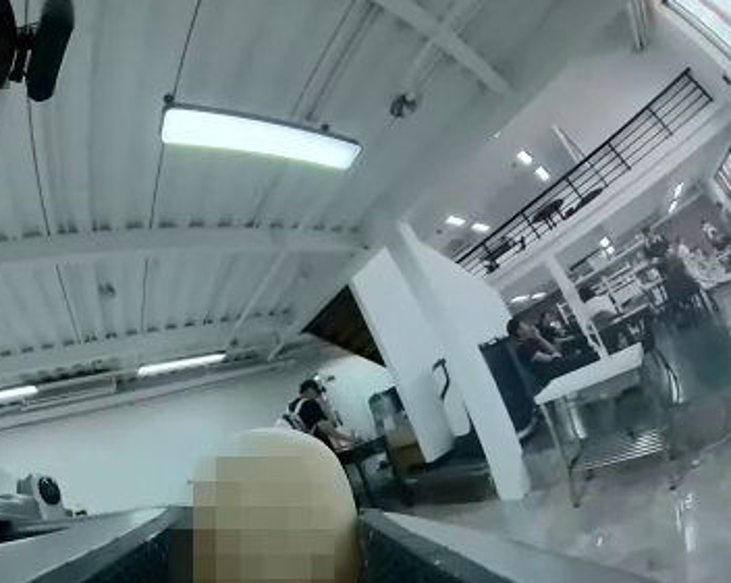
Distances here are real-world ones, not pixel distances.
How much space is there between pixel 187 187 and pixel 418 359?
281.9 centimetres

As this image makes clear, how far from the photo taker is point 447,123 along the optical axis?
2.574 meters

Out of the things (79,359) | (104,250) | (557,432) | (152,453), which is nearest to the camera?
(104,250)

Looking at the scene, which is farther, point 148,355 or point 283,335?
point 283,335

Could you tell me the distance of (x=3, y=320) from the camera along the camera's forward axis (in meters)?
1.526

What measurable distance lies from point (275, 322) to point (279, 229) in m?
1.738

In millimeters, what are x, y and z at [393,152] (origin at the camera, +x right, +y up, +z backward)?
(256, 1121, -2598)

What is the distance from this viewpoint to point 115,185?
4.907 ft

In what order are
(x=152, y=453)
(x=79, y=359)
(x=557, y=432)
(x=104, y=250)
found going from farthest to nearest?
(x=152, y=453), (x=79, y=359), (x=557, y=432), (x=104, y=250)

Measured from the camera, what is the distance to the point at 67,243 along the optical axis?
1458 mm

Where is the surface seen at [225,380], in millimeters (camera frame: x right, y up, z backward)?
(-2176, -1381, -4445)

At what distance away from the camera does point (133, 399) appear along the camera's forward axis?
3.339 m

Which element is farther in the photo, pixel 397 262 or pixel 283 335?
pixel 283 335

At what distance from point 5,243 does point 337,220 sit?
106.50 inches

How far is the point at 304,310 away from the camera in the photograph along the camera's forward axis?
12.906ft

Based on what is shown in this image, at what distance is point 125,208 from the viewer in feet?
5.461

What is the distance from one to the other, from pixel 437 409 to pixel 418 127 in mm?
2656

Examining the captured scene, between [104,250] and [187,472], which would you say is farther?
[187,472]

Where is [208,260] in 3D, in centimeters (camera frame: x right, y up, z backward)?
(-135.2, 32.0, -255.8)

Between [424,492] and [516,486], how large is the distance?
0.947m

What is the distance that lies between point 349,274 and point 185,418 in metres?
3.107

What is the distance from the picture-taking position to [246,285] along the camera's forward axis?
125.95 inches

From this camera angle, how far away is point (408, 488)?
2.863 m
